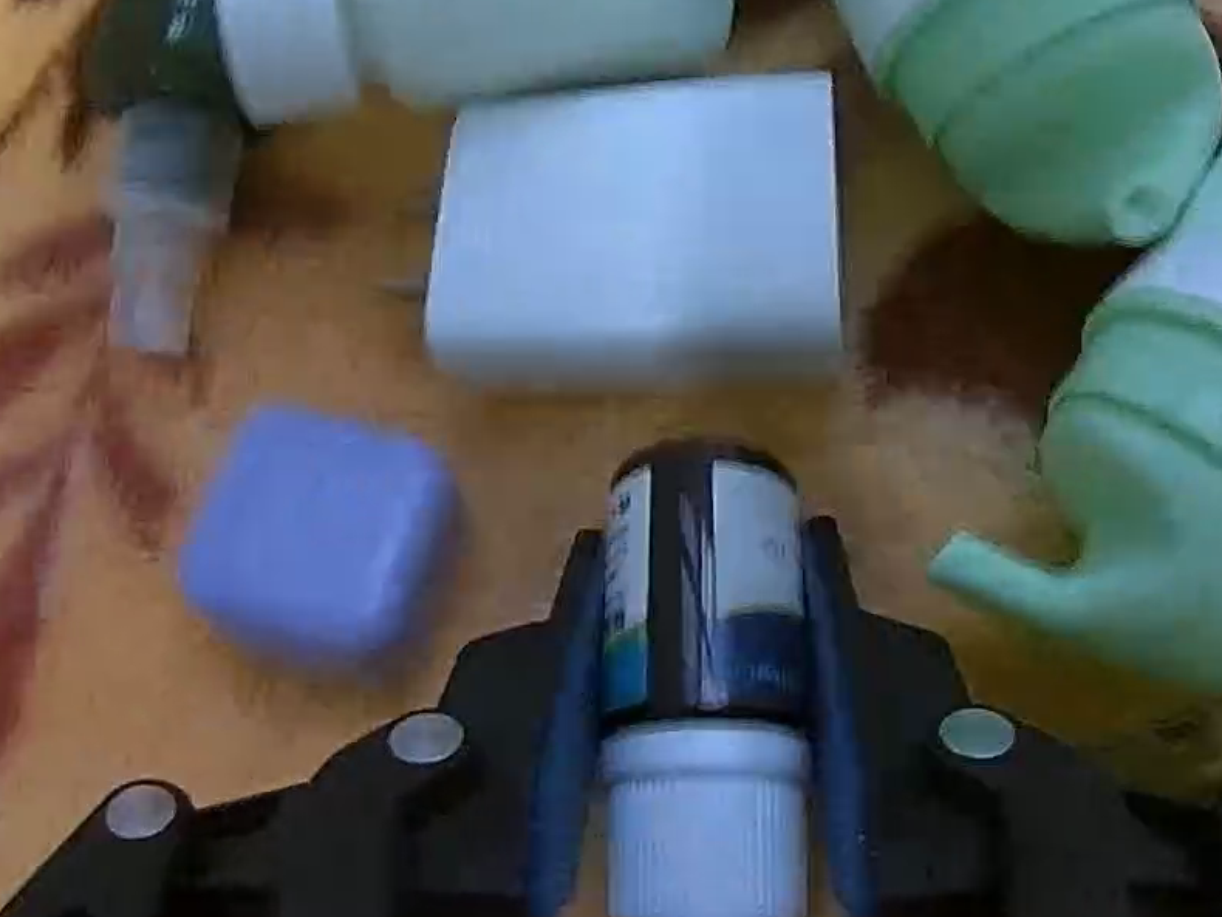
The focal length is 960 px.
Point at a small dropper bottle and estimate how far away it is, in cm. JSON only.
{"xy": [695, 650], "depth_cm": 9.3}
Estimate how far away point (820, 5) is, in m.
0.15
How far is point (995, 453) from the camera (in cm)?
11.6
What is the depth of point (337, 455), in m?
0.11
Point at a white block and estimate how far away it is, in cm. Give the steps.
Position in the image: (636, 231)
Edge pixels: (433, 240), (841, 224)
Span in the image = √((841 − 433)² + (240 − 224)²) = 408 px
Physical span ≈ 5.1 cm
Distance = focal length × physical span ÷ span in the image = 960 × 5.1 ÷ 408 = 12.0 cm
